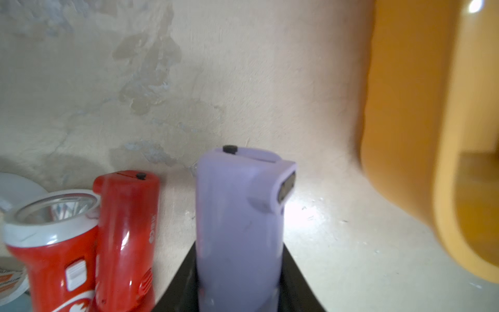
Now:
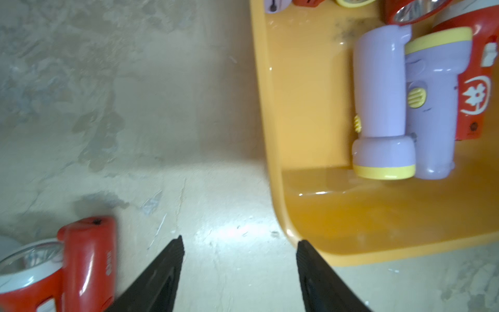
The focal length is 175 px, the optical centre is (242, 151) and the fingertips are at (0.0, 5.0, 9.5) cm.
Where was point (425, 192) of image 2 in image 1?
out of view
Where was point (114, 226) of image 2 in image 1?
[159, 185]
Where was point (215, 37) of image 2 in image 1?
out of view
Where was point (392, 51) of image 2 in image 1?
out of view
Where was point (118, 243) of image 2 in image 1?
[160, 207]
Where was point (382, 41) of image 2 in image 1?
out of view
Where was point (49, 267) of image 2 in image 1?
[82, 224]
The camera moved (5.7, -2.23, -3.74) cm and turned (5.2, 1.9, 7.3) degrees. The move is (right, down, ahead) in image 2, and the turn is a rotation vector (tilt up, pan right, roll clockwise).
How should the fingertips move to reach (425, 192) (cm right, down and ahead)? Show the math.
Match in image 1: out of view, so can't triangulate
Depth by eye ~ 18.7 cm
Right of the camera ~ 19.7 cm
Down from the camera ~ 4.1 cm
Offset = (right, down, depth) - fingertips = (19.7, 4.1, 18.7) - (0.0, 5.0, 9.5) = (19.7, -0.9, 9.2) cm
Between the fingers? no
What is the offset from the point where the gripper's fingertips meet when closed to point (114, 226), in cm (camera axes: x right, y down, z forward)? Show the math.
Match in image 1: (159, 185)
Lens distortion: small
With the camera's turn undone = (159, 185) rotated by (-5.2, -1.9, -7.3) degrees = (156, 214)
Parallax in x = 156 - 114 = 42 px
Pixels from centre = 156 - 242 = -86 px
Depth = (focal length * move right - pixels from centre * move ahead) / parallax = (175 * 5.7 - (-86) * (-3.74)) / 42 = (997.5 - 321.64) / 42 = 675.86 / 42 = 16.1 cm
Right of the camera ~ -11.8 cm
Down from the camera ~ 6.5 cm
Offset = (right, down, depth) - fingertips = (-11.8, 6.5, 16.1) - (0.0, 5.0, 9.5) = (-11.8, 1.5, 6.6) cm
Between the fingers? no
